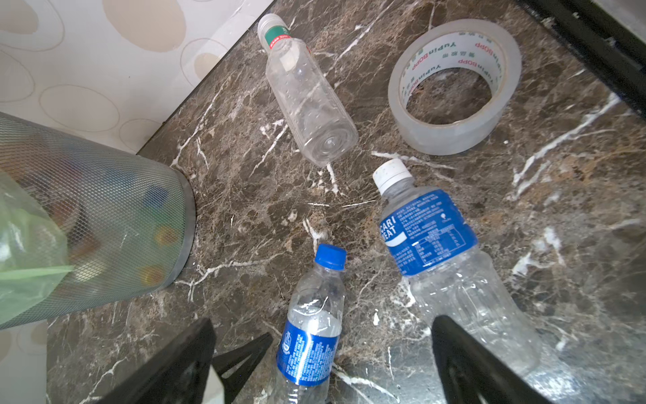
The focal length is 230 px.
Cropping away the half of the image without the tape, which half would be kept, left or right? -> right
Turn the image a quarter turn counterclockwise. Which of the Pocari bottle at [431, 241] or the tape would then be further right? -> the Pocari bottle
